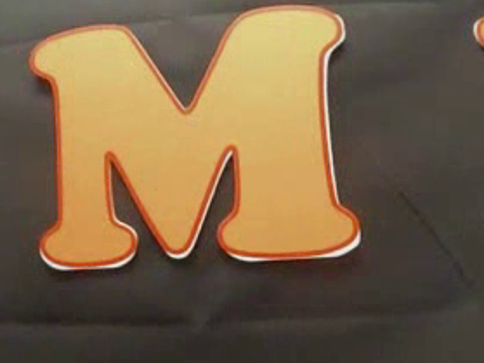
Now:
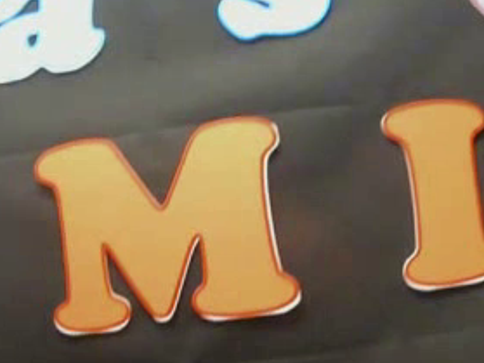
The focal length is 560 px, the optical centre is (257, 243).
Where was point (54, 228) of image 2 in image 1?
[48, 131]
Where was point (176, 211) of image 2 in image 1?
[204, 115]
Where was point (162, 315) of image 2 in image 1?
[177, 250]
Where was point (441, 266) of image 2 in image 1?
out of view
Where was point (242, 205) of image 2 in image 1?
[291, 113]
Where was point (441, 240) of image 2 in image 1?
out of view
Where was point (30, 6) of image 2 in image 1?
out of view
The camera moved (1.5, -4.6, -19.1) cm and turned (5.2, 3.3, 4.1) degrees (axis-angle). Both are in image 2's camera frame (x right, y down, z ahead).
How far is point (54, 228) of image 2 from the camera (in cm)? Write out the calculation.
Same point in image 1: (48, 131)
Lens distortion: too large to triangulate
Depth by eye ≈ 81.7 cm
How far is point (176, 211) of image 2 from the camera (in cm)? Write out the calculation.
Same point in image 1: (204, 115)
Lens distortion: too large to triangulate
Depth by eye ≈ 80.9 cm
